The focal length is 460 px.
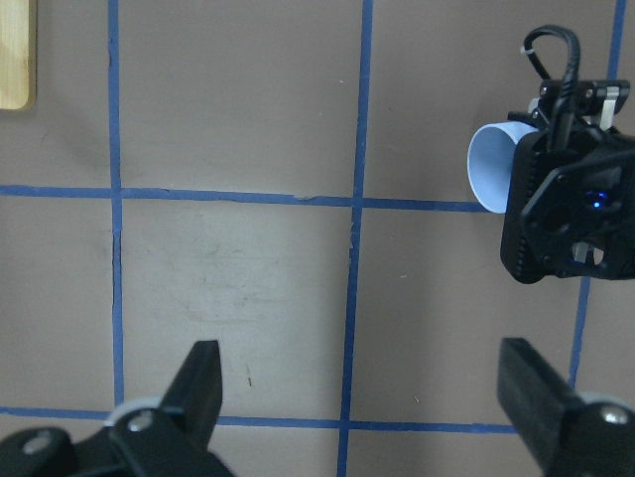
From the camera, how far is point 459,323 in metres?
0.482

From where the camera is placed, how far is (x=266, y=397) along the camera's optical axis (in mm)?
492

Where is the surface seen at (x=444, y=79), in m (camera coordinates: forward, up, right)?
(0.446, 0.151, 0.115)

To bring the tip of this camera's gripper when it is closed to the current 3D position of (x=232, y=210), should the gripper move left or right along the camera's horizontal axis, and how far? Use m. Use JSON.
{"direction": "left", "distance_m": 0.104}

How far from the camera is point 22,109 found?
1.463 ft

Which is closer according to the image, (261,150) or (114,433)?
(114,433)

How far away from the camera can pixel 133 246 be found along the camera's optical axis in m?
0.467

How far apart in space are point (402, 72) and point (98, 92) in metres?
0.292

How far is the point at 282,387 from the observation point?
1.609 ft

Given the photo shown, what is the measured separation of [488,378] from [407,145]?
25.9 centimetres

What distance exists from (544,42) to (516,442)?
414 millimetres

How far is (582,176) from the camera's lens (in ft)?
0.834

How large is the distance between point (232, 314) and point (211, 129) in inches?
7.35

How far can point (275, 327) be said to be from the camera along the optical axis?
1.578ft

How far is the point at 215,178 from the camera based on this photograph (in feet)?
1.502

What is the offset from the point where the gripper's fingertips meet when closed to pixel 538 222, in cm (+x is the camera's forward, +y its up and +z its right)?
(9.9, 4.7, 10.7)

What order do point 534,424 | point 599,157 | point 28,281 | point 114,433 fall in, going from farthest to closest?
point 28,281 → point 599,157 → point 534,424 → point 114,433

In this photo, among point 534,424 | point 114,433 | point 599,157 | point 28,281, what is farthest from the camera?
point 28,281

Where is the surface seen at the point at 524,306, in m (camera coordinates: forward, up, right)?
(0.480, -0.072, 0.206)

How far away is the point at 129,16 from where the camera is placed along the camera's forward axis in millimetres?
435

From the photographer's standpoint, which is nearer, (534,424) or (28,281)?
(534,424)

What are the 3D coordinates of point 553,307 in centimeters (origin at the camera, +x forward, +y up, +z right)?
(48.1, -7.3, 23.6)

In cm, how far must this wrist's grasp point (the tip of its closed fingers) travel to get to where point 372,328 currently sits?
33.0

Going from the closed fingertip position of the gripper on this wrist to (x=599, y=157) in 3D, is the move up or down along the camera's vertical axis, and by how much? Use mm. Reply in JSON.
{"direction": "up", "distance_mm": 83}

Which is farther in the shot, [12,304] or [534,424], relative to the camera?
[12,304]

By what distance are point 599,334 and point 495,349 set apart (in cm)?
11.0

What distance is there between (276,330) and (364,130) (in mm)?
221
